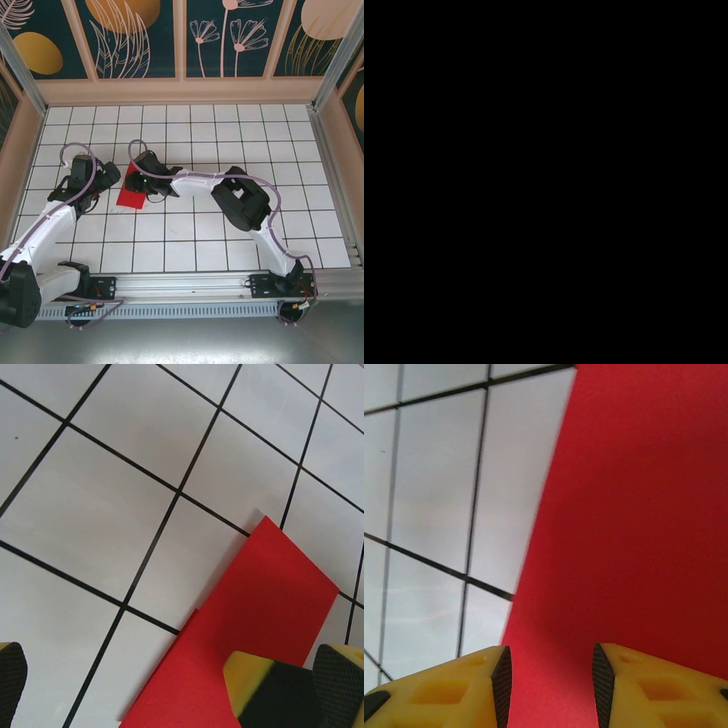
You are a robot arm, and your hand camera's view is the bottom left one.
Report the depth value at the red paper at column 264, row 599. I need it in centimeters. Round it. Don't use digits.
Twenty-five centimetres
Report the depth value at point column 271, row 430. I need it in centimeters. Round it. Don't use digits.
Thirty centimetres
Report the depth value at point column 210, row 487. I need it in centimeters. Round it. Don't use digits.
Twenty-six centimetres
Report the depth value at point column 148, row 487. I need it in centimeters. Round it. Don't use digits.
Twenty-three centimetres
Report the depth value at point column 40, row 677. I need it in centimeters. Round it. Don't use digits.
Seventeen centimetres
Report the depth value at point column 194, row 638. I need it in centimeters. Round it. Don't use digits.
Twenty-two centimetres
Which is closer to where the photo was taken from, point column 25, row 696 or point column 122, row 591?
Point column 25, row 696
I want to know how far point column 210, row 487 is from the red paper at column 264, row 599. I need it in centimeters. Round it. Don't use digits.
Ten centimetres
